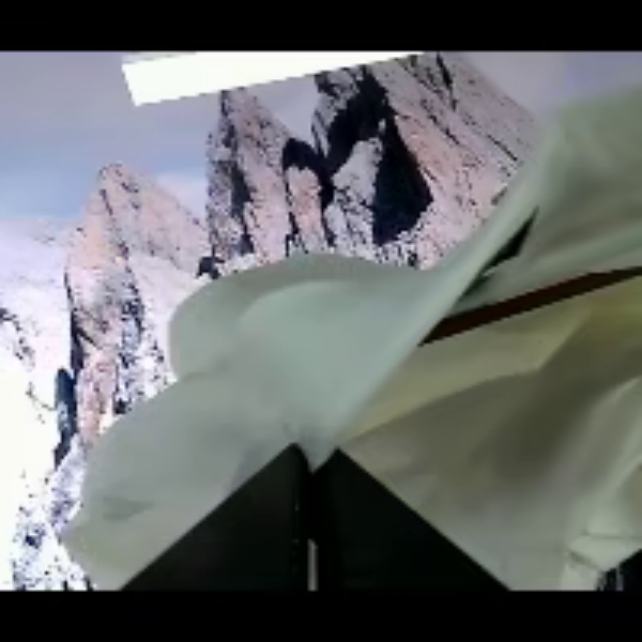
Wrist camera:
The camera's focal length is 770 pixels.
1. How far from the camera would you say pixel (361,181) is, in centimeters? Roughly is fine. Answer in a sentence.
From the viewpoint of this photo, pixel (361,181) is 75 centimeters away.
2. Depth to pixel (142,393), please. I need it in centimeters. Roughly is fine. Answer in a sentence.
The camera sees pixel (142,393) at a depth of 61 centimeters.
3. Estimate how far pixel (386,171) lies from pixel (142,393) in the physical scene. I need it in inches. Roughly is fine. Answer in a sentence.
distance from pixel (142,393) to pixel (386,171) is roughly 13 inches
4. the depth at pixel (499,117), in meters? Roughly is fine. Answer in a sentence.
From the lens, pixel (499,117) is about 0.81 meters away.
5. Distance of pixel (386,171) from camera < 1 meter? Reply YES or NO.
YES.
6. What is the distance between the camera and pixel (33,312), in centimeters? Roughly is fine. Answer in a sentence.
Measured from the camera, pixel (33,312) is 62 centimeters away.
